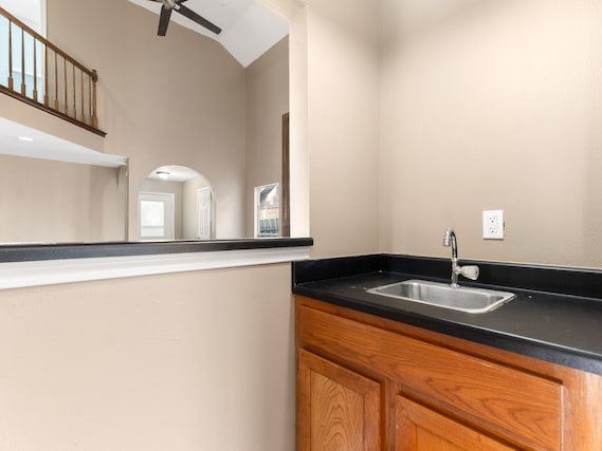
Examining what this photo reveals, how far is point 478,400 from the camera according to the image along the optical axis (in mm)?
731

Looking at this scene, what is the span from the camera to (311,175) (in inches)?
51.8

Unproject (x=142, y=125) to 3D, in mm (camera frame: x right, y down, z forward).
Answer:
(-2124, -1344, 4214)

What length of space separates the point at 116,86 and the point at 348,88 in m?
3.85

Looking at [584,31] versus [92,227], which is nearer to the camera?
[584,31]

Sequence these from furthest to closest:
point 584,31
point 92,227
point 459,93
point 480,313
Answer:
point 92,227
point 459,93
point 584,31
point 480,313

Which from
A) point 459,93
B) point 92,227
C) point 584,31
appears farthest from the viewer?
point 92,227

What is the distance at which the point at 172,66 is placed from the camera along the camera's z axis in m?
4.51

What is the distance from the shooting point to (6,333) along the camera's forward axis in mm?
705

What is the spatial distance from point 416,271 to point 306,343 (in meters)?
0.61

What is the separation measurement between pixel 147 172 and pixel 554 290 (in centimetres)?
443

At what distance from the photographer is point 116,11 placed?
13.5 ft

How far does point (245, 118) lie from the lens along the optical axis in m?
5.07

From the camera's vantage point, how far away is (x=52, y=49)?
331 centimetres

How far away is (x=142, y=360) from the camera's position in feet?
3.00

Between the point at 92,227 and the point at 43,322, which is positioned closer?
the point at 43,322

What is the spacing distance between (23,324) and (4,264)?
152 mm

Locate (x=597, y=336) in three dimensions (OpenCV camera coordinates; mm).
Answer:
(623, 234, 682)

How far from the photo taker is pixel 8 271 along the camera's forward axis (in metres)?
0.69

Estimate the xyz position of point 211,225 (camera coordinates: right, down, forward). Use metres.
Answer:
(-1.48, 0.00, 5.19)

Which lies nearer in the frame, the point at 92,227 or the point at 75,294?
the point at 75,294

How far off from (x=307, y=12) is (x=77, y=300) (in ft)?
4.35

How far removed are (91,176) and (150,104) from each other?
1297 mm
